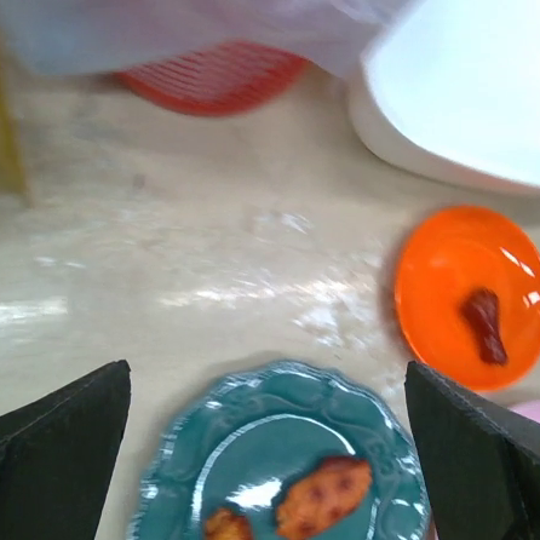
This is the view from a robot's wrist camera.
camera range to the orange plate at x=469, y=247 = 397 millimeters
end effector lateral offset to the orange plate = 159 millimeters to the right
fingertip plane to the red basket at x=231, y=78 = 229 millimeters
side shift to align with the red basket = 30 millimeters to the left
